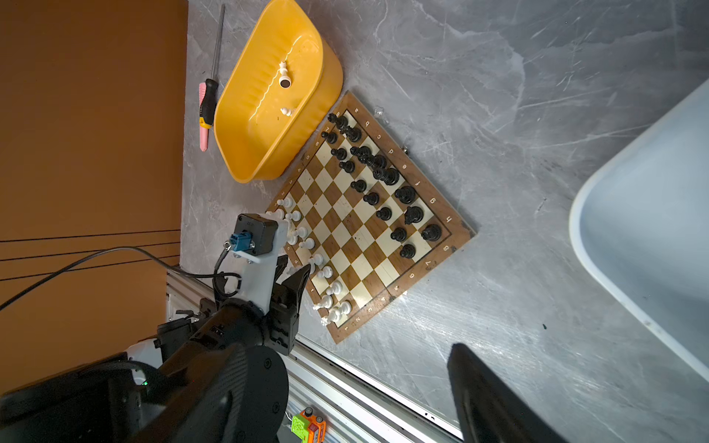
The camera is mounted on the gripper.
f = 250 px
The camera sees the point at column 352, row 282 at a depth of 0.34 m.
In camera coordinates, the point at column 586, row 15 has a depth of 0.22 m.
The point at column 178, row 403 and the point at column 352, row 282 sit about 0.28 m from each other.
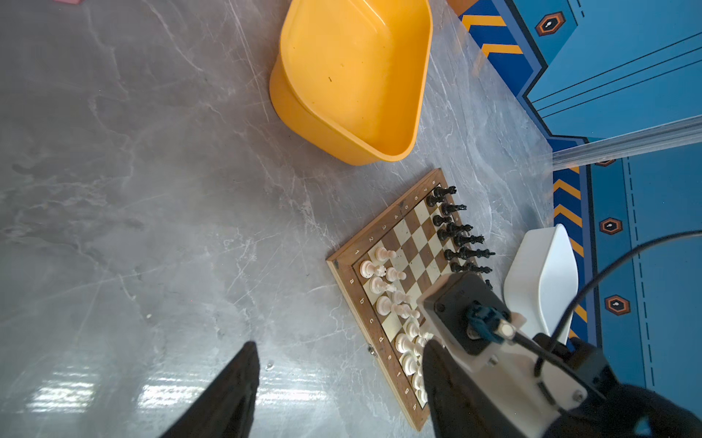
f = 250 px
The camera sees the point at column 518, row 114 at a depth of 0.64 m.
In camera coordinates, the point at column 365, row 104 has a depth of 0.32 m.
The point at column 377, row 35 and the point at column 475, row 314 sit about 0.36 m from each other.
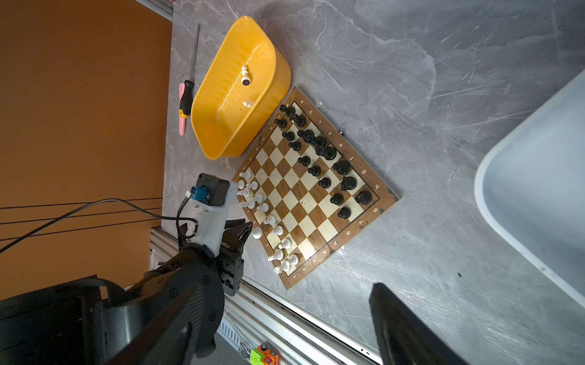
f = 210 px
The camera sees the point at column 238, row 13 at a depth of 0.48 m.
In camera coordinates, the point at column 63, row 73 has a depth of 0.54 m.
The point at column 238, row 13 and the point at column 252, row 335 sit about 0.67 m from each other.
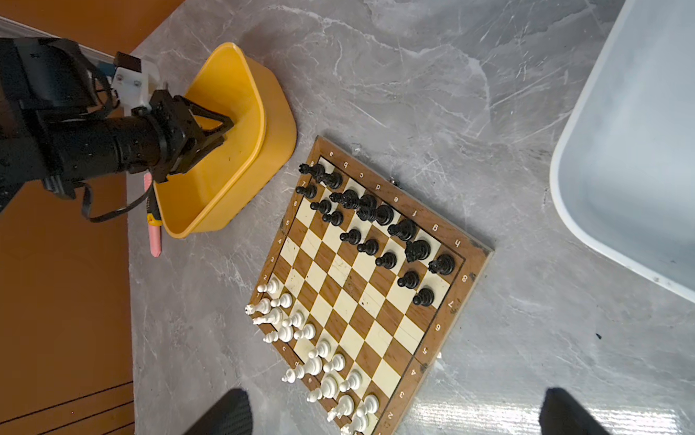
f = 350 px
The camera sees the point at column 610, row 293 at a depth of 0.25 m.
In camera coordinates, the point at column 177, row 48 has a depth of 0.67 m.
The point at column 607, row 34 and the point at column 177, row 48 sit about 0.68 m from each other.
